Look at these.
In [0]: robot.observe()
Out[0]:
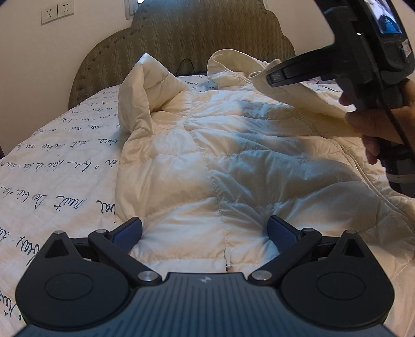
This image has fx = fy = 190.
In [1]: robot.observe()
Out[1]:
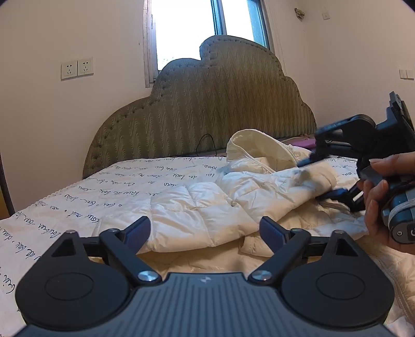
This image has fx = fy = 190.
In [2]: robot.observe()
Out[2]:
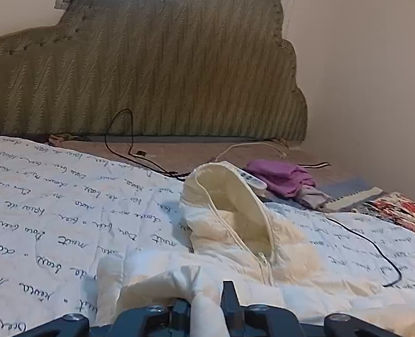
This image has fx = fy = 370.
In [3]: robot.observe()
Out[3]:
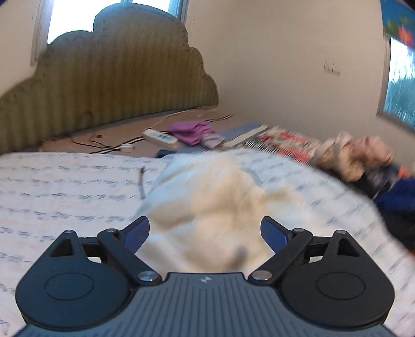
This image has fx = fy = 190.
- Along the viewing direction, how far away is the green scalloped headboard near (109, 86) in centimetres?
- About 93 cm from the camera.
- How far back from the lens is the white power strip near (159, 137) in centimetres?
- Close to 86 cm.
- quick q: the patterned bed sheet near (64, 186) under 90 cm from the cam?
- yes
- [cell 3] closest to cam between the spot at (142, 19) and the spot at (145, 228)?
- Looks like the spot at (145, 228).
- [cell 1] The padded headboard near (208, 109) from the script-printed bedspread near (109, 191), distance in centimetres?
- About 80 cm apart.
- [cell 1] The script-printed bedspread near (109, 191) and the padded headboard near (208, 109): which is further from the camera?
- The more distant is the padded headboard.
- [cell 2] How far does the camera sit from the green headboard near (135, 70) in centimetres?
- 122 cm or so.
